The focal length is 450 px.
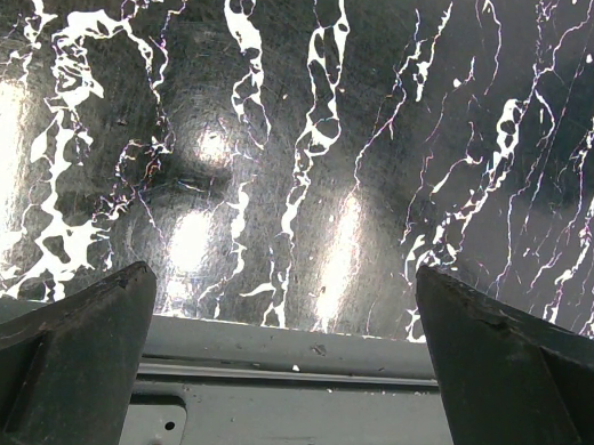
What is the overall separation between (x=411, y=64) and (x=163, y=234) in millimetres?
196

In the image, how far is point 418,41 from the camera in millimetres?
296

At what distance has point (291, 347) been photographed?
1.046ft

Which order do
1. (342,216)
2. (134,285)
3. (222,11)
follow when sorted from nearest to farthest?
(134,285)
(222,11)
(342,216)

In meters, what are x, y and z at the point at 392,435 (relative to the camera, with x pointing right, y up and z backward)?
(0.078, -0.174, -0.364)

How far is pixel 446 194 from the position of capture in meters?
0.334

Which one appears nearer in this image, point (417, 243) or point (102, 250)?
point (102, 250)

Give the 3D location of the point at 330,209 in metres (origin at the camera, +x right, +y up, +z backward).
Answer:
(0.022, 0.009, -0.299)

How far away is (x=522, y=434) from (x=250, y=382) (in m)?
0.246

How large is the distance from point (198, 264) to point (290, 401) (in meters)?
0.126

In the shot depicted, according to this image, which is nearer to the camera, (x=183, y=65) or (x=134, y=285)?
(x=134, y=285)

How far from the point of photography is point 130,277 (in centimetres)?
12.6

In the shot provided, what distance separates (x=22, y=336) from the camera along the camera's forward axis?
8.2 cm

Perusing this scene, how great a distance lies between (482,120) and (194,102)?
0.213 meters

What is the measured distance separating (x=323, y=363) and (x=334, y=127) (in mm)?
174

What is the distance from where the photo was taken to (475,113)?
0.328 m

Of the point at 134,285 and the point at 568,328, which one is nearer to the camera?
the point at 134,285

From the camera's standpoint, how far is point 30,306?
24.2cm

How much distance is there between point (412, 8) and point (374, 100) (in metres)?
0.065

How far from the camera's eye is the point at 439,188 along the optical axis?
33.0 centimetres

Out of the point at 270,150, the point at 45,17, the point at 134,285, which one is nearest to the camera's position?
the point at 134,285

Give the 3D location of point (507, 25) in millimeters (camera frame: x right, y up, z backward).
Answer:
(154, 144, -321)

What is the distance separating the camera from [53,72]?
22.1cm
